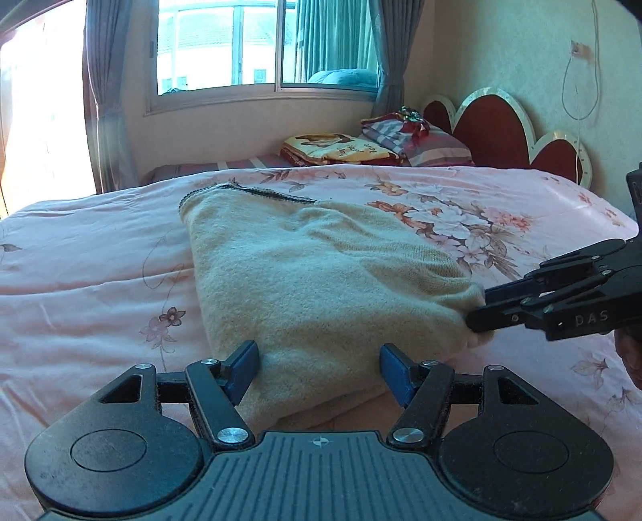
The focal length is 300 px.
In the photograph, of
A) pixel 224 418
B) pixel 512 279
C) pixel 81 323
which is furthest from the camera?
pixel 512 279

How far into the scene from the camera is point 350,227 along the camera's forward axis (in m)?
0.263

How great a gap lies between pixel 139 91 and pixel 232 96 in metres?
0.611

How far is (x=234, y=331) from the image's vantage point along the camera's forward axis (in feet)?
0.485

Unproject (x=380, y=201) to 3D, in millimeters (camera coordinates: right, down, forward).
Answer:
(85, -117, 430)

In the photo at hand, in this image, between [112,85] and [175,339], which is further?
[112,85]

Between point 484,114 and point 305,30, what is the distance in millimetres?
2296

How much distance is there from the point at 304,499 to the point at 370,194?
0.449 m

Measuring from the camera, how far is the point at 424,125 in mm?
1496

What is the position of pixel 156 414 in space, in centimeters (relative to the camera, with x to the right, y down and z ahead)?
(-4.2, 3.4, 6.3)

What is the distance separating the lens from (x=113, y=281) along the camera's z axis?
0.789ft

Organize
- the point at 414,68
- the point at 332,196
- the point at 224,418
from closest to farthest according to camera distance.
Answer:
the point at 224,418, the point at 332,196, the point at 414,68

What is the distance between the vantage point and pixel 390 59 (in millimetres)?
1674

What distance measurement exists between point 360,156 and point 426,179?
3.196ft

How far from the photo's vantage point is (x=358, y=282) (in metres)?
0.174

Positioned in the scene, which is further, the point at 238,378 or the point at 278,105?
the point at 278,105

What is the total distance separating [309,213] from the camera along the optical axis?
0.957 ft

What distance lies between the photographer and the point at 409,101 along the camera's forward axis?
1.956 metres

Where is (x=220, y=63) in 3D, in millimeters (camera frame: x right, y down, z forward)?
(-680, -1451, 1543)

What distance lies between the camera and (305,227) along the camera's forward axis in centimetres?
24.7

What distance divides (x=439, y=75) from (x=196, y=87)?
179.4 centimetres

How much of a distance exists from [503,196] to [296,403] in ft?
2.044

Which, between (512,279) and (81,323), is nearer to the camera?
(81,323)
